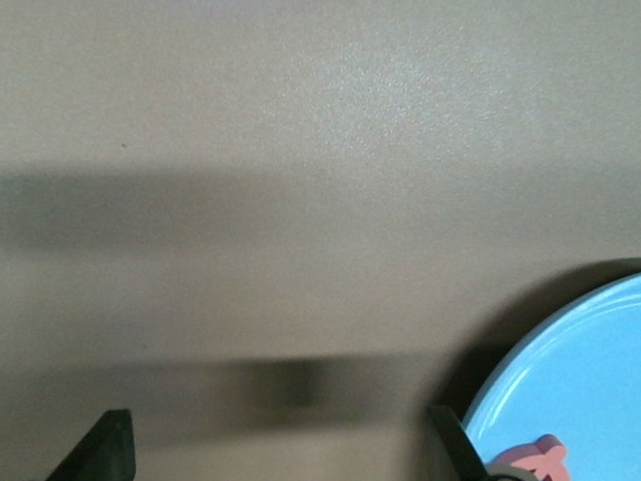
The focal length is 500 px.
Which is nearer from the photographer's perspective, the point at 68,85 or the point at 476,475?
the point at 476,475

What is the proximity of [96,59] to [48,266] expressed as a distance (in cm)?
7.6

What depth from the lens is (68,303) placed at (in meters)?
0.182

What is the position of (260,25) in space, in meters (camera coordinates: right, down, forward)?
(-0.021, -0.076, 0.174)

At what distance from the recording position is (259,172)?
0.599 ft

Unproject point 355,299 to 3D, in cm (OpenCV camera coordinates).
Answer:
(1.4, 2.3, 19.5)

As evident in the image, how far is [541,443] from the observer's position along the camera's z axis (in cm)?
20.9

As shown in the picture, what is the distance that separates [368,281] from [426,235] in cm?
2.9

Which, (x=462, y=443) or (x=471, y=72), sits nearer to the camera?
(x=462, y=443)

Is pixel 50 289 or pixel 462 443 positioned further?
pixel 50 289

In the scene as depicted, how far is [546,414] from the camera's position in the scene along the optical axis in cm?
21.0

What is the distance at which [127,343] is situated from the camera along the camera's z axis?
0.187 meters

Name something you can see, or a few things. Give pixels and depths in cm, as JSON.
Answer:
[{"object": "blue plate", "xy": [618, 361], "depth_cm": 21.0}]

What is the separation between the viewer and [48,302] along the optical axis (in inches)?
7.13

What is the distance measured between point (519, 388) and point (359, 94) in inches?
5.31

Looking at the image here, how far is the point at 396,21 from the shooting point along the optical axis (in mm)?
179

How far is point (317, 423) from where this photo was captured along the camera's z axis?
202 mm

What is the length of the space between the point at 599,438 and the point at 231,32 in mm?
224
